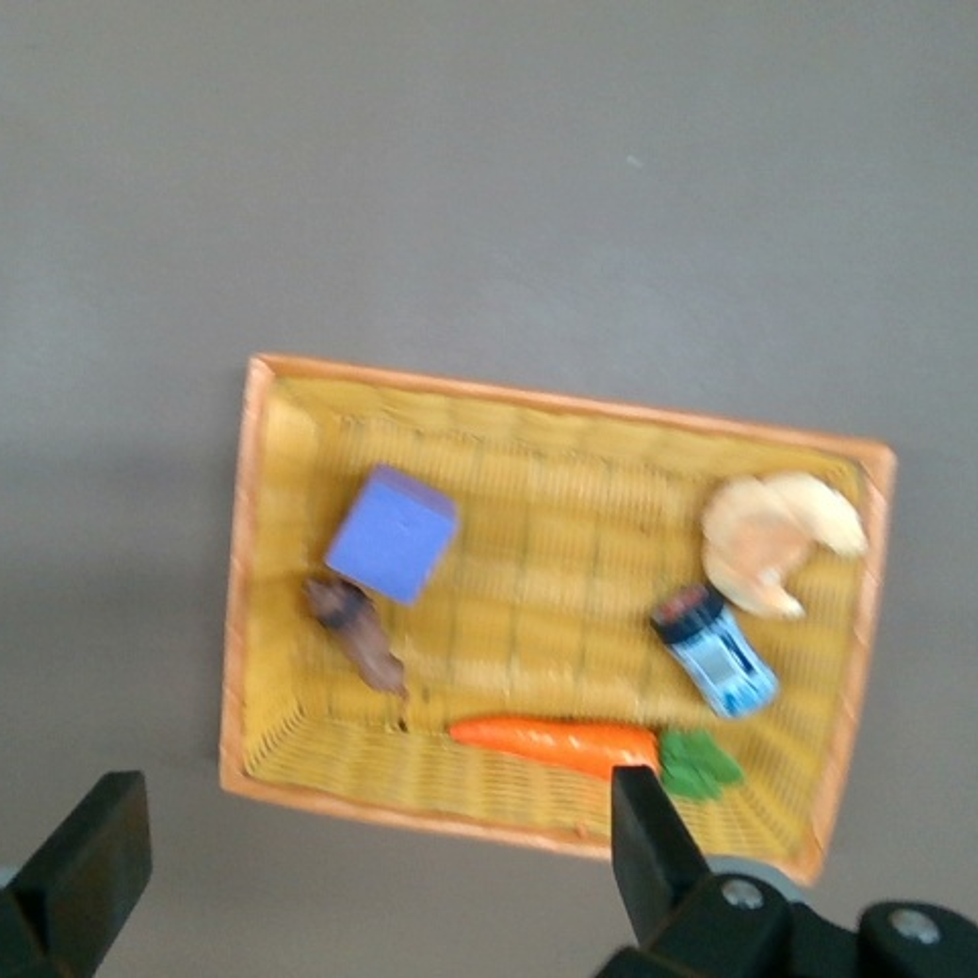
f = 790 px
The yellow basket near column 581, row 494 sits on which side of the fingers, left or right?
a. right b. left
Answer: a. right
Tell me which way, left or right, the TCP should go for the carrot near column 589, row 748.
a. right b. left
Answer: a. right
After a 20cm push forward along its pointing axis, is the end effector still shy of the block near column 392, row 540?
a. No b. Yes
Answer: b. Yes
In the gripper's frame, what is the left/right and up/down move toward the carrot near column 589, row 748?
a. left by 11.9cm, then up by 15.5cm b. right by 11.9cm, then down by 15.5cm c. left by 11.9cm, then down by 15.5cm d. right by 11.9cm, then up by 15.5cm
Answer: b. right by 11.9cm, then down by 15.5cm
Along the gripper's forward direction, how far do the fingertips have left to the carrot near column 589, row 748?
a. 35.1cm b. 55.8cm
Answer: a. 35.1cm
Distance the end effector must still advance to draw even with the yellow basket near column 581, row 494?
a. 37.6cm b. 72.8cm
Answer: a. 37.6cm
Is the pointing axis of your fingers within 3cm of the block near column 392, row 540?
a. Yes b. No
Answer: a. Yes
